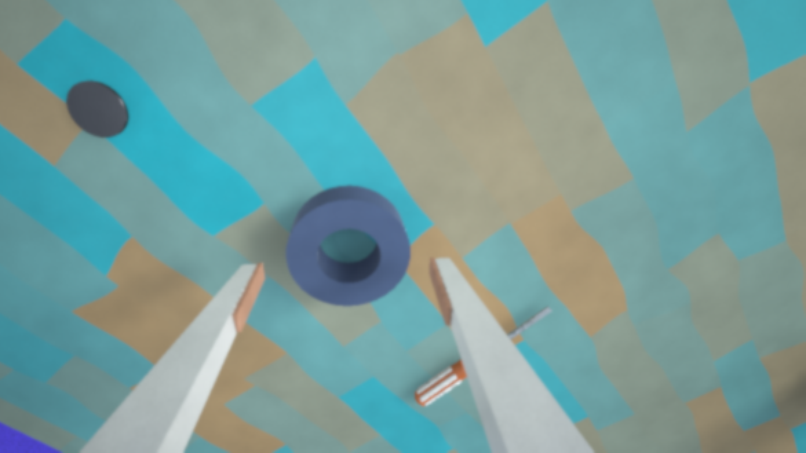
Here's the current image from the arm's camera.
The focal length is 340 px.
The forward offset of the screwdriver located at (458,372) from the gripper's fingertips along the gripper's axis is 0.029 m.
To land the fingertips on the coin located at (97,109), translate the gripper 0.110 m to the left, 0.067 m up and 0.025 m forward.
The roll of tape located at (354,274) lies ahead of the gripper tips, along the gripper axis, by 0.022 m.
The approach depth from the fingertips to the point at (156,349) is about 0.028 m.
